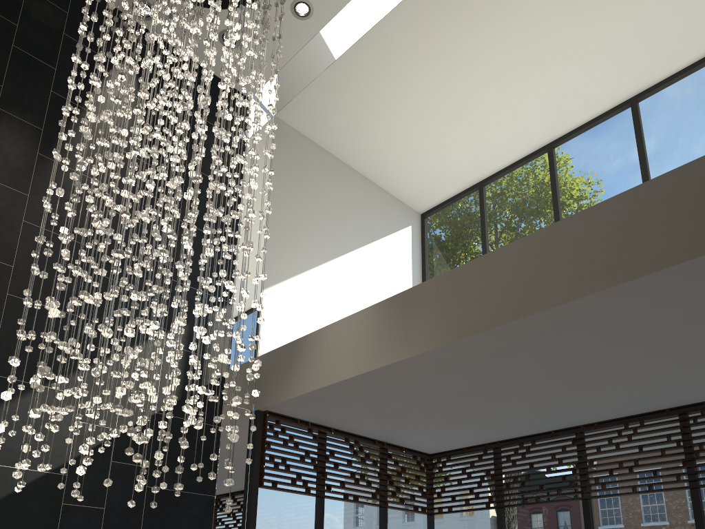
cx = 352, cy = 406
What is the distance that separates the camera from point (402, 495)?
20.3ft

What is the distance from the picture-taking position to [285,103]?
587cm

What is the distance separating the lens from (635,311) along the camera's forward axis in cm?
320

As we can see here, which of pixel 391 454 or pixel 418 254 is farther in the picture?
pixel 418 254

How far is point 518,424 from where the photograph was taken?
17.4ft

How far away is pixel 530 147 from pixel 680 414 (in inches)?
133

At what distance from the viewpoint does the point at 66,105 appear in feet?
11.2

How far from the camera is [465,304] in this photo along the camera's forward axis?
3621 millimetres

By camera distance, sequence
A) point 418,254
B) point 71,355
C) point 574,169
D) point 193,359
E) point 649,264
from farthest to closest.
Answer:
point 418,254
point 574,169
point 193,359
point 649,264
point 71,355

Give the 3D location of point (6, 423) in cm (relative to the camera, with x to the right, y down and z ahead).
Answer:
(-172, 8, 296)

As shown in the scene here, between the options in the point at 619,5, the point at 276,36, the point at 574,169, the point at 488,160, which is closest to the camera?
the point at 276,36

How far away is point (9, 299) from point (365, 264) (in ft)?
12.1

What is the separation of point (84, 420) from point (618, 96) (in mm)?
5613

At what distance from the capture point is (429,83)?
18.4 feet

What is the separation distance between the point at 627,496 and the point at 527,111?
3.85 m

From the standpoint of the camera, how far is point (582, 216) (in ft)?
10.4

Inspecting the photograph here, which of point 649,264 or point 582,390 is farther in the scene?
point 582,390

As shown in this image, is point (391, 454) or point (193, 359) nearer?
point (193, 359)

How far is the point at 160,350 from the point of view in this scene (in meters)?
3.59

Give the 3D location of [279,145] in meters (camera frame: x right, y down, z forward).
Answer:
(-0.74, -2.63, 5.97)

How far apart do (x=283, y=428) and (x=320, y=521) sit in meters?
0.90

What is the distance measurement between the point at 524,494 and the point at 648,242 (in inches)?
127

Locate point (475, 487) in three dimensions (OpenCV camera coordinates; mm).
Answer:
(1233, 803, 5954)
